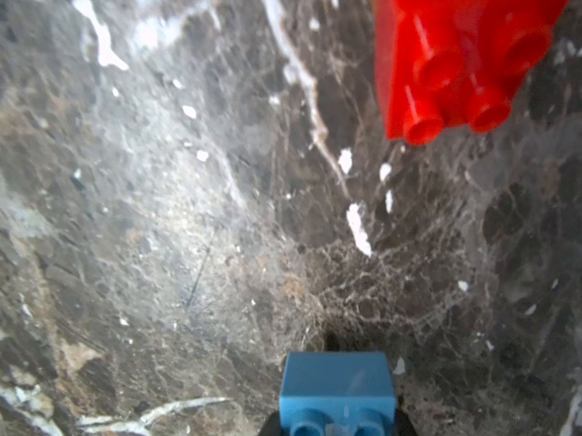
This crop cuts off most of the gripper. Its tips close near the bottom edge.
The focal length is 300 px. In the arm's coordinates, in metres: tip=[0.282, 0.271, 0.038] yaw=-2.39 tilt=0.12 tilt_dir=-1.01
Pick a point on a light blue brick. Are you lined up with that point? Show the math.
Light blue brick: pixel (339, 397)
Where the gripper would land: (332, 426)
Error right in the picture ≈ 0.001 m
Error up in the picture ≈ 0.020 m
Picture right, in the arm's axes = (cos(yaw), sin(yaw)) = (cos(-2.39), sin(-2.39)) = (-0.731, -0.683)
Picture up, in the arm's axes = (-sin(yaw), cos(yaw)) = (0.683, -0.731)
Move = error right × picture right + error up × picture up = 0.001 × (-0.731, -0.683) + 0.020 × (0.683, -0.731) = (0.013, -0.015) m
New position = tip + move = (0.282, 0.271) + (0.013, -0.015) = (0.295, 0.256) m
Distance to move = √(0.013² + (-0.015)²) = 0.01985 m
Lined up (within 0.02 m)? 0.01985 < 0.02, so yes
